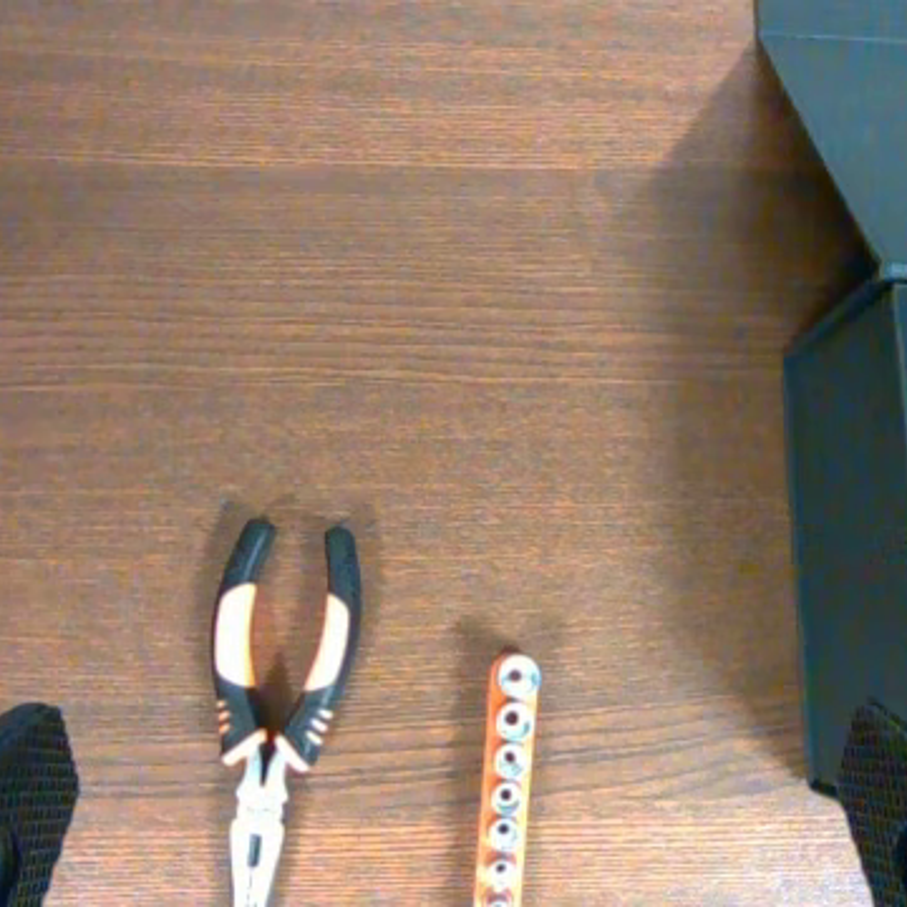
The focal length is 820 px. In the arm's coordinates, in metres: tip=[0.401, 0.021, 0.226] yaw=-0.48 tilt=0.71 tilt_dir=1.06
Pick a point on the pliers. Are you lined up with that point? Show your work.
Pliers: pixel (285, 752)
Spot straight below the gripper: (441, 686)
Error right in the image ~ -0.057 m
Error up in the image ~ -0.023 m
Image right, in the arm's axes = (cos(yaw), sin(yaw)) = (cos(-0.48), sin(-0.48)) = (0.887, -0.462)
Image up, in the arm's axes = (-sin(yaw), cos(yaw)) = (0.462, 0.887)
Move = error right * image right + error up * image up = -0.057 * (0.887, -0.462) + (-0.023) * (0.462, 0.887) = (-0.061, 0.006) m
New position = tip + move = (0.401, 0.021) + (-0.061, 0.006) = (0.340, 0.027) m
Distance to move = sqrt((-0.061)**2 + 0.006**2) = 0.061 m
Lined up (within 0.02 m)? 0.061 >= 0.02, so no
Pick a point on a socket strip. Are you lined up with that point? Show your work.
Socket strip: pixel (515, 671)
Spot straight below the gripper: (441, 686)
Error right in the image ~ 0.027 m
Error up in the image ~ 0.006 m
Image right, in the arm's axes = (cos(yaw), sin(yaw)) = (cos(-0.48), sin(-0.48)) = (0.887, -0.462)
Image up, in the arm's axes = (-sin(yaw), cos(yaw)) = (0.462, 0.887)
Move = error right * image right + error up * image up = 0.027 * (0.887, -0.462) + 0.006 * (0.462, 0.887) = (0.027, -0.007) m
New position = tip + move = (0.401, 0.021) + (0.027, -0.007) = (0.428, 0.014) m
Distance to move = sqrt(0.027**2 + (-0.007)**2) = 0.028 m
Lined up (within 0.02 m)? 0.028 >= 0.02, so no
